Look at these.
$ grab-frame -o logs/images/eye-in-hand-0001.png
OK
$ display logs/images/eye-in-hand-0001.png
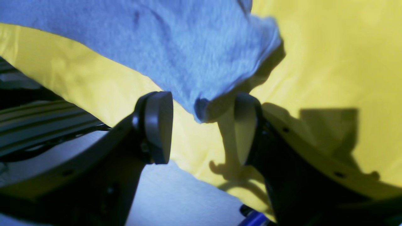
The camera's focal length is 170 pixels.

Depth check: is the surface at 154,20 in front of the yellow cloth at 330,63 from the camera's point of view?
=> No
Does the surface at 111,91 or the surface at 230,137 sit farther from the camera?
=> The surface at 111,91
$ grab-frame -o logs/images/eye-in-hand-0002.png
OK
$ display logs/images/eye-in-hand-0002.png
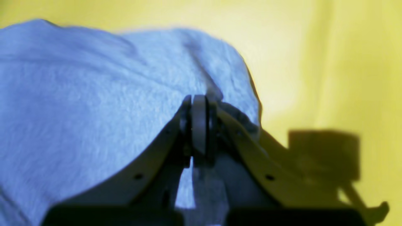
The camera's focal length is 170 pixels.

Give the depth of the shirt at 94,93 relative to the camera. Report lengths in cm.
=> Roughly 18.5 cm
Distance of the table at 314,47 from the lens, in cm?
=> Roughly 14.1 cm
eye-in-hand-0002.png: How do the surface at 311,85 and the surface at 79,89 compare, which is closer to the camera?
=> The surface at 311,85
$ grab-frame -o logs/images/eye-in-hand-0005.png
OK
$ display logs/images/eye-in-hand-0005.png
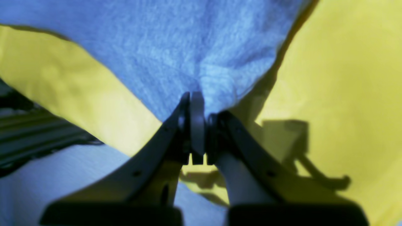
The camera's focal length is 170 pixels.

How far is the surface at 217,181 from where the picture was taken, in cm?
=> Roughly 21.1 cm
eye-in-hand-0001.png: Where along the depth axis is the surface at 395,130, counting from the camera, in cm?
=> Roughly 15.1 cm
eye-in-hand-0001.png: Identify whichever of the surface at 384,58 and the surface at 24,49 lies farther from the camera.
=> The surface at 24,49
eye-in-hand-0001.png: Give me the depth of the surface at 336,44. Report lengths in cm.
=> Roughly 14.8 cm
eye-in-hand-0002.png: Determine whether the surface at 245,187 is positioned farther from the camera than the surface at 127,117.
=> No
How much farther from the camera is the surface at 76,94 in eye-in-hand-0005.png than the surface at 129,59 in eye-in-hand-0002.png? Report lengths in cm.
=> 4.7 cm
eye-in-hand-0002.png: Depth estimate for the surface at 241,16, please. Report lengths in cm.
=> Roughly 16.2 cm
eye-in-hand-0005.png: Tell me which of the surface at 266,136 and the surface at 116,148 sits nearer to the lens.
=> The surface at 266,136
